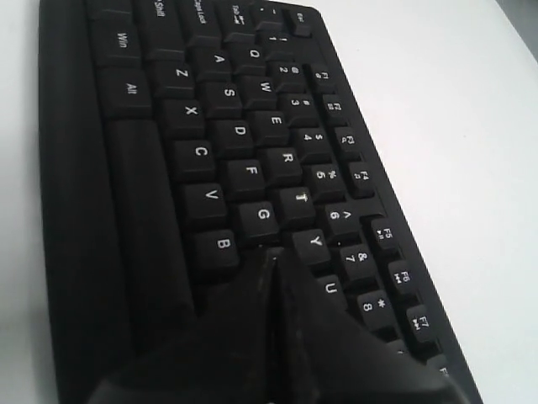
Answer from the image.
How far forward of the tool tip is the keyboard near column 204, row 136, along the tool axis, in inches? approximately 2.5 in
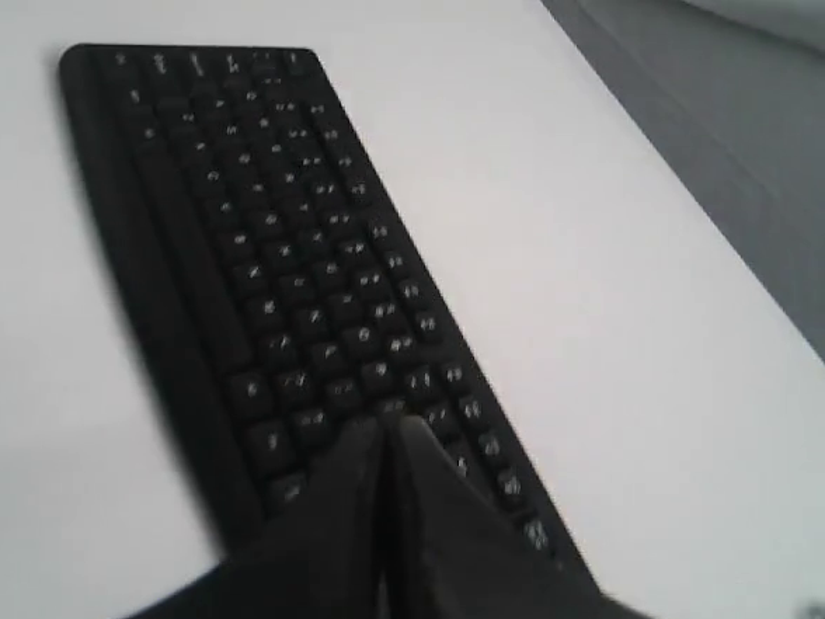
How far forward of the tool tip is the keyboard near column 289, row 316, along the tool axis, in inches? approximately 7.3 in
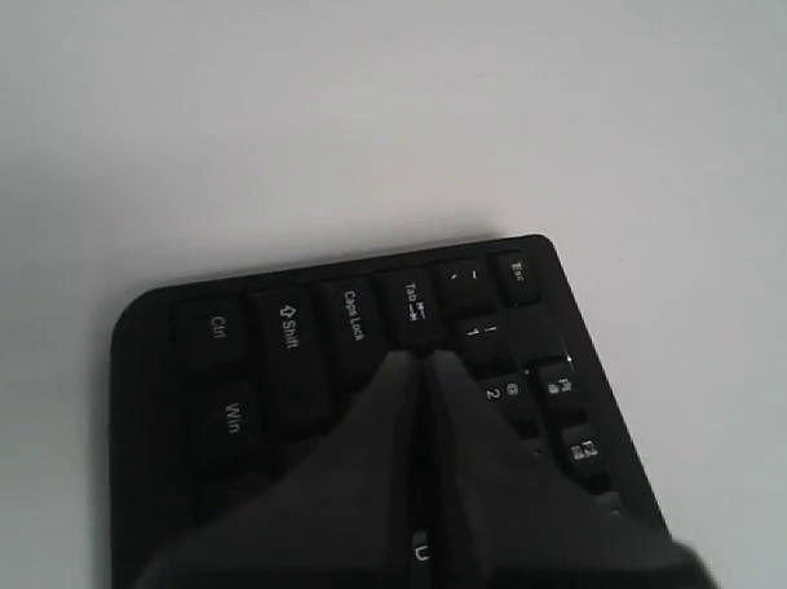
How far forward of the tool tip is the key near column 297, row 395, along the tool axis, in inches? approximately 1.8 in
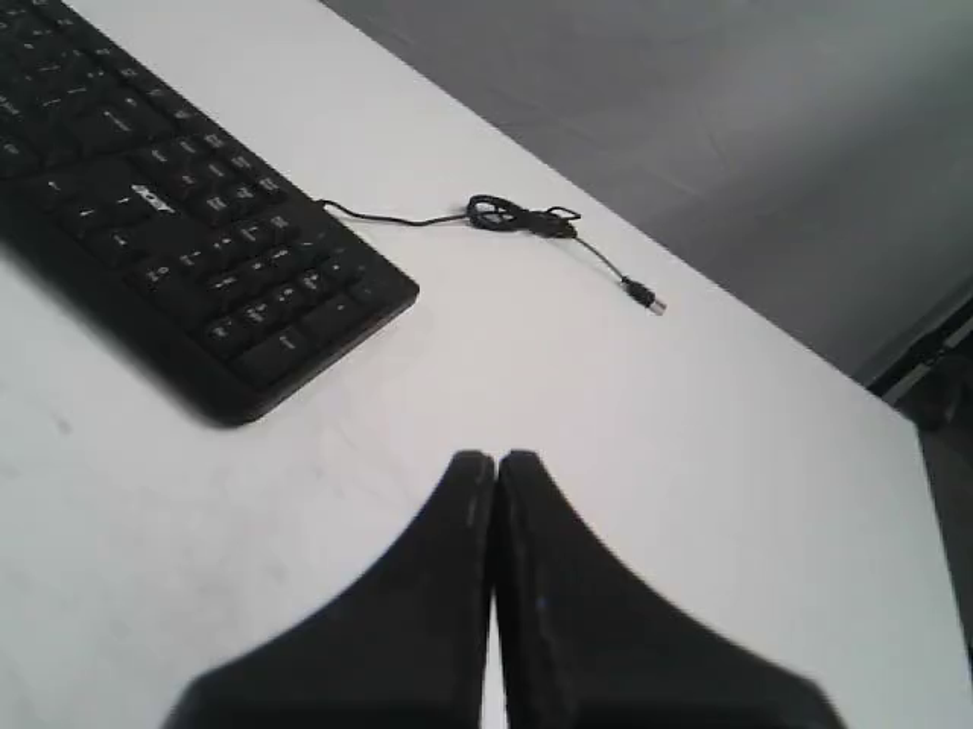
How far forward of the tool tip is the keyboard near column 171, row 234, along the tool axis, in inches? approximately 9.3 in
